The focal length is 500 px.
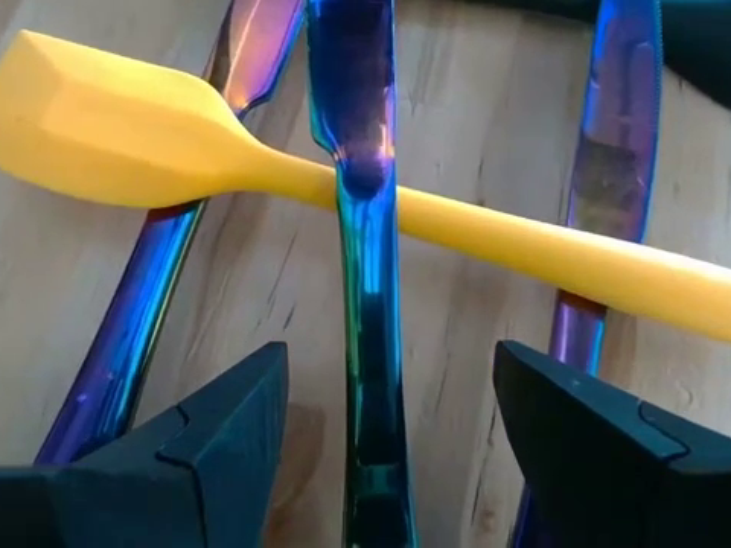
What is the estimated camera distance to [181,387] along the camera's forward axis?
0.121m

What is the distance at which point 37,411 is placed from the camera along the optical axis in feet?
0.383

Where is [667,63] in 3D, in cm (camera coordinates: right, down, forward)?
(9.6, -6.7, 15.8)

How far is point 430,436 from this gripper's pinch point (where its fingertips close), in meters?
0.026

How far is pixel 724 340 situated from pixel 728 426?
30 mm

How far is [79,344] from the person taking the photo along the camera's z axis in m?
0.122

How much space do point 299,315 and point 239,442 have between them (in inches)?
2.33

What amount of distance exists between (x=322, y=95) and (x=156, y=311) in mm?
61

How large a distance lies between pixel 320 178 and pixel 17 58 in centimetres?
8.1

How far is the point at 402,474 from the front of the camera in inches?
3.98

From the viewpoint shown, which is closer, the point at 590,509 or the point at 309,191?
the point at 590,509

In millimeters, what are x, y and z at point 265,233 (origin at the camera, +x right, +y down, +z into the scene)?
(-27, -11, 134)

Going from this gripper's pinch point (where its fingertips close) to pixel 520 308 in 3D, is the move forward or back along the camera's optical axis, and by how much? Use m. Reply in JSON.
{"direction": "forward", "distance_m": 0.023}

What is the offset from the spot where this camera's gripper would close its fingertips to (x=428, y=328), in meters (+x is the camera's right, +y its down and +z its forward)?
(0.009, -0.004, 0.020)

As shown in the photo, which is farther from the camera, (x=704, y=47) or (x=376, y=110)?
(x=704, y=47)

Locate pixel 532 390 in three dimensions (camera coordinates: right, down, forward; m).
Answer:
(0.030, 0.021, 0.089)

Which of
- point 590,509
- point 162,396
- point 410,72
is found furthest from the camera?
point 410,72

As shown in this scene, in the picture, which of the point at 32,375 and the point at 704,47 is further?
the point at 704,47

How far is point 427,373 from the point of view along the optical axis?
4.97 inches

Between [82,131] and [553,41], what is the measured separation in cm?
14.0

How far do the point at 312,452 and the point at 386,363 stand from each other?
0.114 ft

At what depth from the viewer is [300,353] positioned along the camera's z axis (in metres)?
0.125

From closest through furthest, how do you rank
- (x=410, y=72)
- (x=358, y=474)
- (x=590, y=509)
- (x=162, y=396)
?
1. (x=590, y=509)
2. (x=358, y=474)
3. (x=162, y=396)
4. (x=410, y=72)

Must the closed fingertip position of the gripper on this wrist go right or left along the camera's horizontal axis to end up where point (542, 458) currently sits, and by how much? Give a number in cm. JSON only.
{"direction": "right", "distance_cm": 2.3}

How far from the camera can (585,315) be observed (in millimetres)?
117

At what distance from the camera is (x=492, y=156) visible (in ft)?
0.478

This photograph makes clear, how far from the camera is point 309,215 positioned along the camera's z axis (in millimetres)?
136
